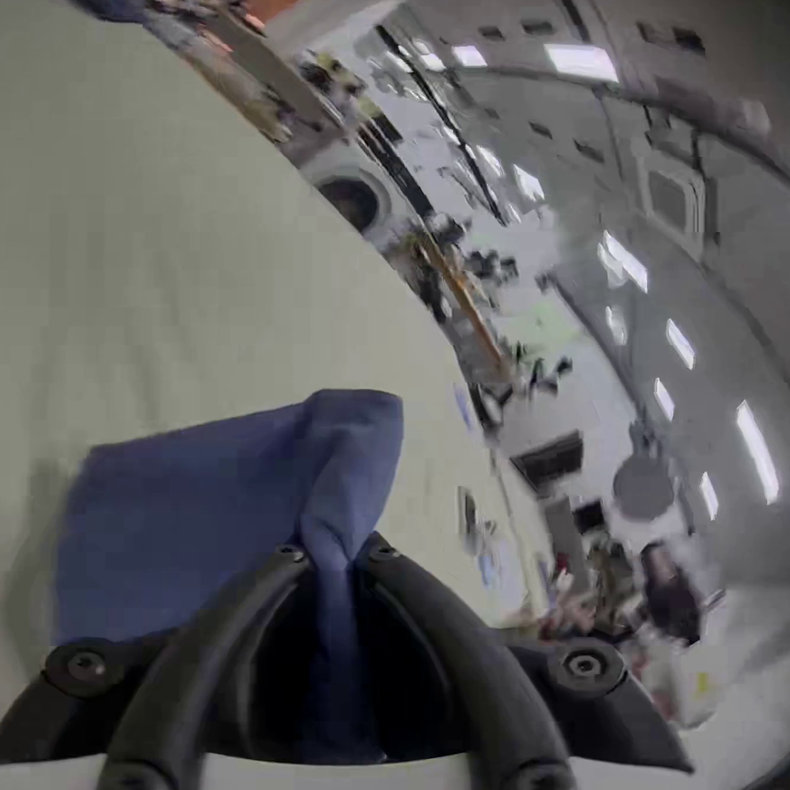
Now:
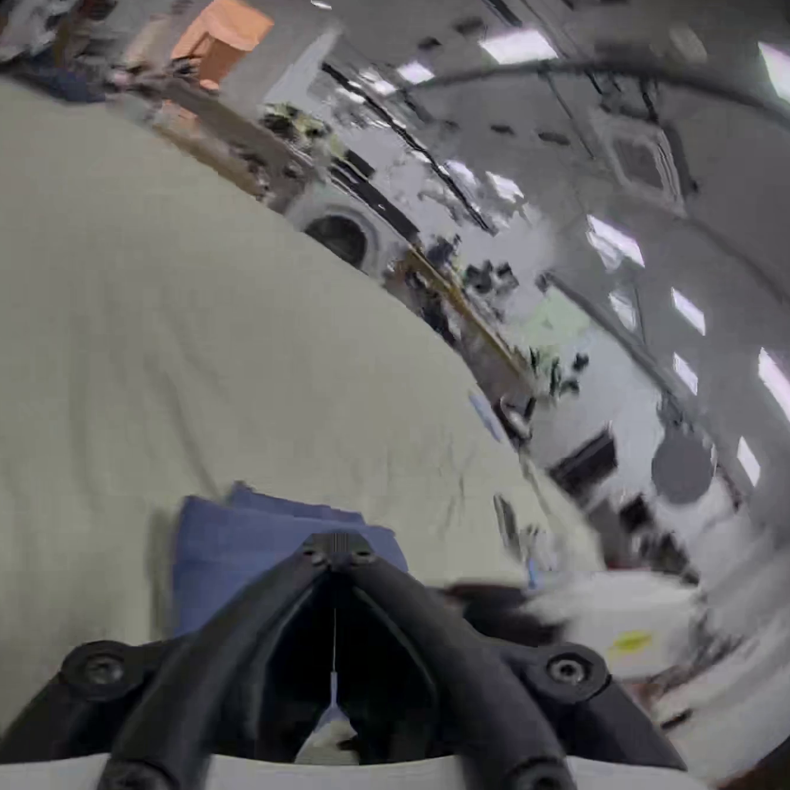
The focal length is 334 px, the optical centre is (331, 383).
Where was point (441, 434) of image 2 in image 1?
[416, 419]
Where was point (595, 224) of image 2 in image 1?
[609, 241]
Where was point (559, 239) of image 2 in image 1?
[570, 246]
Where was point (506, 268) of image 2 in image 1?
[510, 261]
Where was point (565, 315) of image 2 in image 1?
[558, 318]
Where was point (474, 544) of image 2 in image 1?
[432, 534]
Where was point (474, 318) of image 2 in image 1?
[468, 303]
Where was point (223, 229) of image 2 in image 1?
[232, 172]
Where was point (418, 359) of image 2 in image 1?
[408, 338]
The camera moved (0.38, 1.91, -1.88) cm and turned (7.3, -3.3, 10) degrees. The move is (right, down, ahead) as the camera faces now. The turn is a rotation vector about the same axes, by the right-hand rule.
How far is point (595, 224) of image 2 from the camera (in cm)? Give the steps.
In image 1: (609, 241)
Lens distortion: too large to triangulate
Estimated depth ≈ 413.1 cm
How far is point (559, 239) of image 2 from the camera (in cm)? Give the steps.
In image 1: (570, 246)
Lens distortion: too large to triangulate
Estimated depth ≈ 580.1 cm
